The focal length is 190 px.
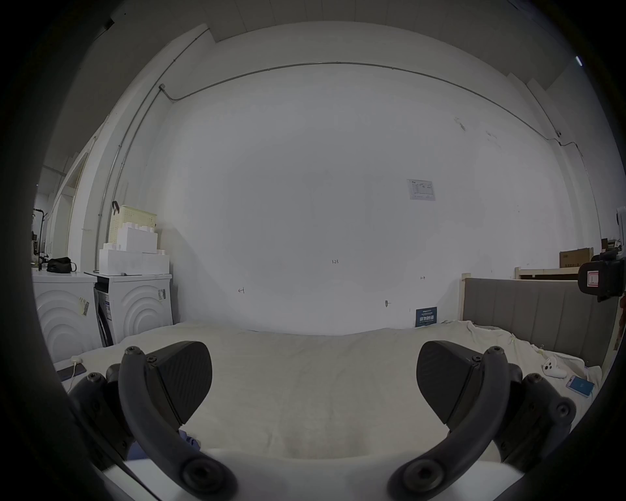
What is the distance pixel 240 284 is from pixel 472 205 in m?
1.935

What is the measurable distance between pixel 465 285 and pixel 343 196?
1071 millimetres

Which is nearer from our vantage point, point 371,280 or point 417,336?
point 417,336

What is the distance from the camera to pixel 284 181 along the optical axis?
4.137 feet

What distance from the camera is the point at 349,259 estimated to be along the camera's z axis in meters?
1.175

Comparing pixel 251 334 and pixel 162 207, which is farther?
pixel 162 207

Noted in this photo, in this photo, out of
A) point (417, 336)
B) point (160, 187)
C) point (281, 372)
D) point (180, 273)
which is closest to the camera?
point (281, 372)

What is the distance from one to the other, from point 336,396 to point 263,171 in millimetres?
1417

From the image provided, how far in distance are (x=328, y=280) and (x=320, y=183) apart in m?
0.667

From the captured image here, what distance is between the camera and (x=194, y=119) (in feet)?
4.748

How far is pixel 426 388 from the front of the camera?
0.063 metres

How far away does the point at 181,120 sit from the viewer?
1476 millimetres

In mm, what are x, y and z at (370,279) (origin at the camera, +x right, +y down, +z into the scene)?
(369, 185, 1152)

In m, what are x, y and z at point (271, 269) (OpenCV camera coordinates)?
(-0.281, 0.126, 1.210)

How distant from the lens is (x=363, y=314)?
1131 mm

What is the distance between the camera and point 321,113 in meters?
1.301

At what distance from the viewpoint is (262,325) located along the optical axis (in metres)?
1.174

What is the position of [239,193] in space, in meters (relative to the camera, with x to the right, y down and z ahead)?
(-0.557, -0.438, 1.285)

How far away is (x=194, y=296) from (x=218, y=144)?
134.1 cm

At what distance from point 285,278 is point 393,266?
71.6 cm

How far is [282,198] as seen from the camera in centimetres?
125.1

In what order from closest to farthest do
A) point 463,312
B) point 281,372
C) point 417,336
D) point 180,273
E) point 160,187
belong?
point 281,372, point 417,336, point 463,312, point 180,273, point 160,187
